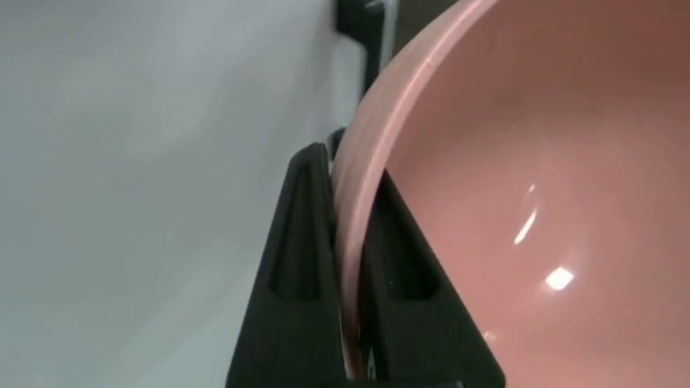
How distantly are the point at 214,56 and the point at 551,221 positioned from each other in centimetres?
13.4

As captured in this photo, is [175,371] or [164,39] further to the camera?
[175,371]

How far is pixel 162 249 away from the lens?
0.674 feet

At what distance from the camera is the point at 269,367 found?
6.6cm

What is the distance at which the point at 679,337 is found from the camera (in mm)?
156

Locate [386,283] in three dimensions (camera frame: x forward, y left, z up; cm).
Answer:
(8.3, -0.7, -1.6)

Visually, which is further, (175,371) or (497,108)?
(175,371)

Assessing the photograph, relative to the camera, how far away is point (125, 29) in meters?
0.138

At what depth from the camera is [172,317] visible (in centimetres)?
23.9

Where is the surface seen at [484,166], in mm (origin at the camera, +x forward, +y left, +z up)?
(156, -45, 9)

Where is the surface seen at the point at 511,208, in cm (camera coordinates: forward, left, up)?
(16.2, -5.6, -0.5)

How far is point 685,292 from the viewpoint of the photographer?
0.520 ft

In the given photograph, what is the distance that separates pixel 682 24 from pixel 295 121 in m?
0.151

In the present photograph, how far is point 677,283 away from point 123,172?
0.194 meters

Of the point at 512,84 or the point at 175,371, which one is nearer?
the point at 512,84

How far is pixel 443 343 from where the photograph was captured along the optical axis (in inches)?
2.82

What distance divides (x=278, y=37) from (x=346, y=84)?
6.2 cm

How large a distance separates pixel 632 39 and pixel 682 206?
60mm

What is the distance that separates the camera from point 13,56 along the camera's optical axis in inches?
4.66

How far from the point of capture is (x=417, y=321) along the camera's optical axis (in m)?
0.074

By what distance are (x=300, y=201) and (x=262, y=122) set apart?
4.83 inches
